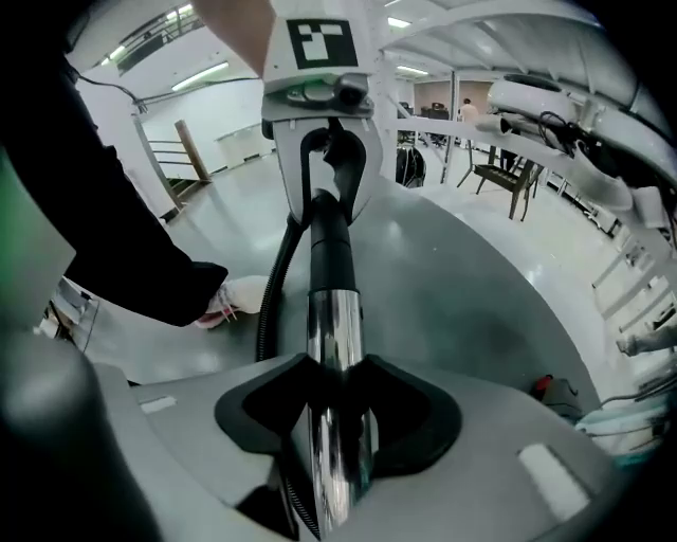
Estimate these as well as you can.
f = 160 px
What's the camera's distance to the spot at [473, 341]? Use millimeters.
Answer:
244mm
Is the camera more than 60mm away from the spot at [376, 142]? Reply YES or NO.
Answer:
YES
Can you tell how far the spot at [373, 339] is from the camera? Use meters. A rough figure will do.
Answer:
0.28m
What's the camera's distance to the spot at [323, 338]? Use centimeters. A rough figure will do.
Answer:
9cm
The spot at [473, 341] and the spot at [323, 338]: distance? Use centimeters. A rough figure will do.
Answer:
32cm
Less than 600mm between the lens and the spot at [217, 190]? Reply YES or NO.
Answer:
NO
